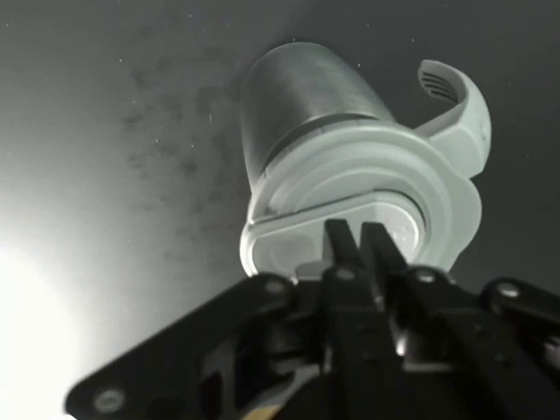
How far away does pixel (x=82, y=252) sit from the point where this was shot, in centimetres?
47.5 centimetres

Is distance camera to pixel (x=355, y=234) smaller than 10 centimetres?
no

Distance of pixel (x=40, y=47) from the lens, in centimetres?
39.1 centimetres

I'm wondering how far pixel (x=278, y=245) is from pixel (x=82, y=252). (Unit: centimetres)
34.0 centimetres

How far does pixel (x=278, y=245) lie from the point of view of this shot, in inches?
7.6 inches

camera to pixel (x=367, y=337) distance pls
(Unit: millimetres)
97 millimetres

